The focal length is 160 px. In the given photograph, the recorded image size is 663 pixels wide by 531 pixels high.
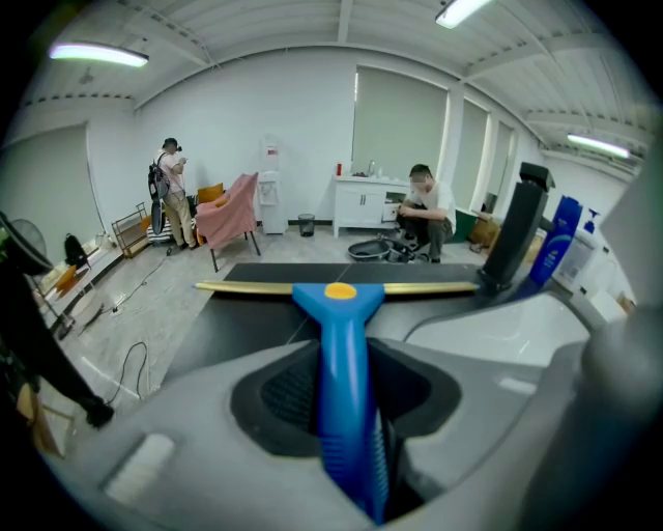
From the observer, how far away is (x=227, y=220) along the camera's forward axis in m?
1.254

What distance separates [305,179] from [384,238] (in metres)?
1.386

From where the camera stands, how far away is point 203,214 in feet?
3.545

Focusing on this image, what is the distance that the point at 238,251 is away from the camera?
1682 millimetres

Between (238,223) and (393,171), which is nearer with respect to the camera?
(238,223)

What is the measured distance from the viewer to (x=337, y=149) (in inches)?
74.16

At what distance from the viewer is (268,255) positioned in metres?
1.641

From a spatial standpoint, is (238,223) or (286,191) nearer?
(238,223)

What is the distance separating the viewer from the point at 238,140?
1.640 metres

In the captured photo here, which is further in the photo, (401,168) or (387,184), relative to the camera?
(401,168)

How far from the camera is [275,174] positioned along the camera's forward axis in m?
1.689

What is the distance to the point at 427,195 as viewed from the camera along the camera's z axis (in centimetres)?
141.7

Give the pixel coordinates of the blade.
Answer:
(414, 288)

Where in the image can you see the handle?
[345, 353]

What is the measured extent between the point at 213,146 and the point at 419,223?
3.018 m

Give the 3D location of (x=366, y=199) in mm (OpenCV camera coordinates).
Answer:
(334, -782, 1835)

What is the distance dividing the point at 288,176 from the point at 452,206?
6.881 ft

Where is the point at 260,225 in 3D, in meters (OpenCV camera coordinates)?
(-1.264, -0.605, 2.331)

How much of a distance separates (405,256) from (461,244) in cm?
145.0
